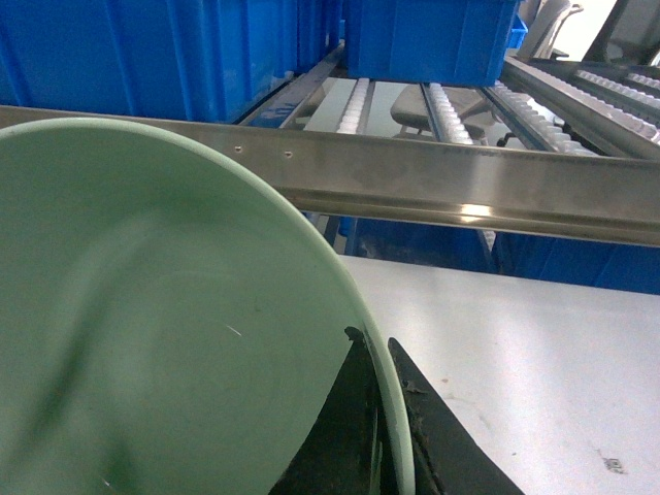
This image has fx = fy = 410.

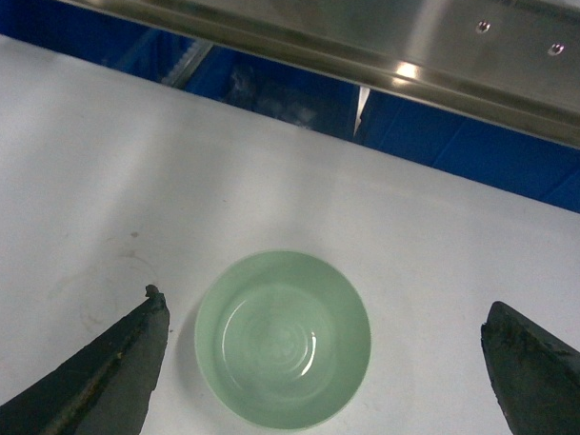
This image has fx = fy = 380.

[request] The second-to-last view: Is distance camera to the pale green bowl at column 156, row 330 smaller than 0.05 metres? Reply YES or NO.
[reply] NO.
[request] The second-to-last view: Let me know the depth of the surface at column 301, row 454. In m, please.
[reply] Approximately 0.063 metres.
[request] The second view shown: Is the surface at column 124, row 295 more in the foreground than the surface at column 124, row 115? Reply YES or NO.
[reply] YES.
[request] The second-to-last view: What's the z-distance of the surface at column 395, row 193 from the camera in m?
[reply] Approximately 0.482 metres.
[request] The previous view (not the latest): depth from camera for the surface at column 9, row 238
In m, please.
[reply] Approximately 0.096 metres.
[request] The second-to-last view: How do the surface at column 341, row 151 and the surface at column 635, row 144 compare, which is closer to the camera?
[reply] The surface at column 341, row 151.
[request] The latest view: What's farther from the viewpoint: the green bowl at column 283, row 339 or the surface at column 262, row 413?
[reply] The green bowl at column 283, row 339.
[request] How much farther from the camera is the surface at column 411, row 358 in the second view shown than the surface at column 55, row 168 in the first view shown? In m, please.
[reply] 0.219 metres.
